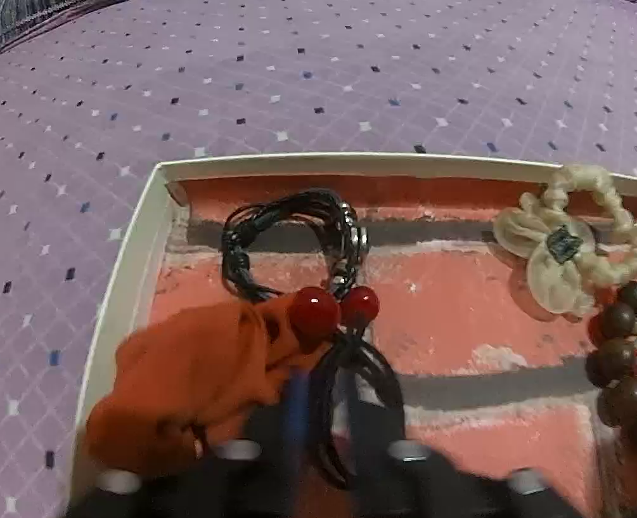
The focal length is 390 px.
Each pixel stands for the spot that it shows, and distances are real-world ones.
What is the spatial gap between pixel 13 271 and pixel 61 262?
0.043 meters

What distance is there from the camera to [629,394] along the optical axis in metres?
0.121

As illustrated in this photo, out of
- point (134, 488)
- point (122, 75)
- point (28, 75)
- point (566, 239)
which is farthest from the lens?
point (28, 75)

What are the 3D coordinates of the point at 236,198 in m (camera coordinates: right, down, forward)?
(-0.042, -0.031, 0.195)

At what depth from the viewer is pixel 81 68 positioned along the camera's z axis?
36.4 centimetres

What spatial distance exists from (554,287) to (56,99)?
1.514 feet

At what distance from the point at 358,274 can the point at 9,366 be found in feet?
0.631

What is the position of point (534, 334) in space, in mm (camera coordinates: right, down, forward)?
(98, 34, 156)

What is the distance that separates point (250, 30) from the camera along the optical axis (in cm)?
35.7

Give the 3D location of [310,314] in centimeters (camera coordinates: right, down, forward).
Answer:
(-0.3, 1.9, 13.0)

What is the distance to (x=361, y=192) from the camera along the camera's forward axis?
192 millimetres

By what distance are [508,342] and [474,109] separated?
17.9 centimetres

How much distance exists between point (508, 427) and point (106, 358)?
0.526ft

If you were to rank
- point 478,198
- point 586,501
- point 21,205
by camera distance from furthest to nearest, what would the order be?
point 21,205, point 478,198, point 586,501

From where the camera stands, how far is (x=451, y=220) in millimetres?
194

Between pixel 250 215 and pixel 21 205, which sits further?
pixel 21 205

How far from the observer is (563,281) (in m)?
0.158

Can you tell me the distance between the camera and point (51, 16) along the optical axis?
0.519 meters

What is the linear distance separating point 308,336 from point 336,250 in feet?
0.199

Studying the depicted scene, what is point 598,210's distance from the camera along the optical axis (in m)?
0.190

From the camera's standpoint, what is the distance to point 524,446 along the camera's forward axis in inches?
5.05

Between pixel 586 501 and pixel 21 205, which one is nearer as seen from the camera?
pixel 586 501

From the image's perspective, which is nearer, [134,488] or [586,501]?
[134,488]
